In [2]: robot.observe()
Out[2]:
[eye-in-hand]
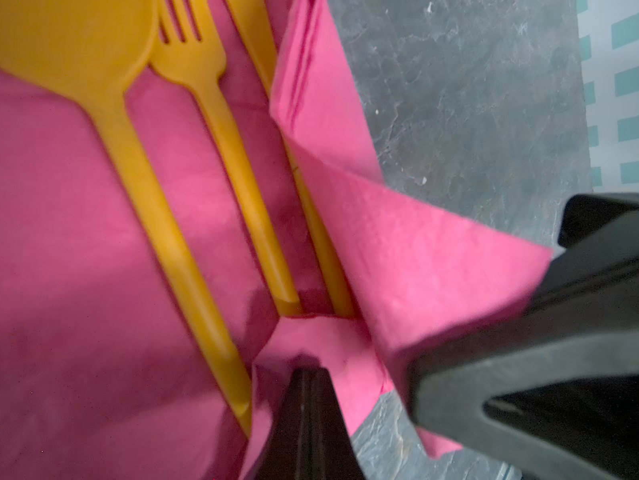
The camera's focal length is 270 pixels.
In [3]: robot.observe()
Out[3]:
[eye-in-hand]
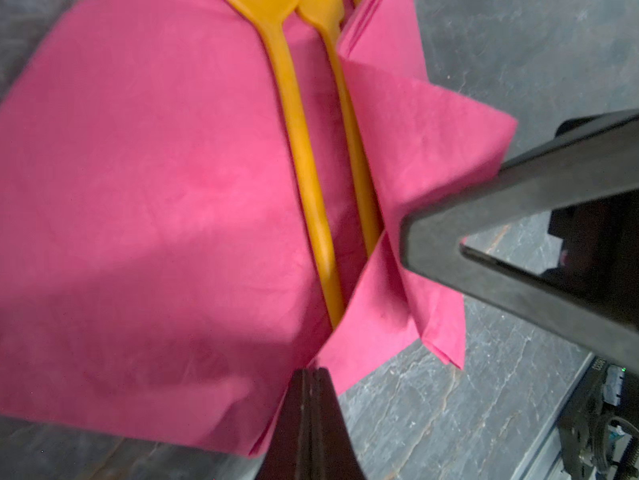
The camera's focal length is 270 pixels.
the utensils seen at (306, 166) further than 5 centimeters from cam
Yes.
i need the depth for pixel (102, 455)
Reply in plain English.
Looking through the camera, pixel (102, 455) is about 7 centimeters away.
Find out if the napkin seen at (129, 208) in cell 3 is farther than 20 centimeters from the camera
No.
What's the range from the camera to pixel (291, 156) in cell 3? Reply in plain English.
Looking through the camera, pixel (291, 156) in cell 3 is about 10 centimeters away.
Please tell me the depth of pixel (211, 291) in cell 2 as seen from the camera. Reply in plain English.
The depth of pixel (211, 291) in cell 2 is 8 centimeters.
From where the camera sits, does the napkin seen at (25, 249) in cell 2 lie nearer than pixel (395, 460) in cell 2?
Yes.
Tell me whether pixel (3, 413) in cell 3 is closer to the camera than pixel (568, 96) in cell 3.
Yes.
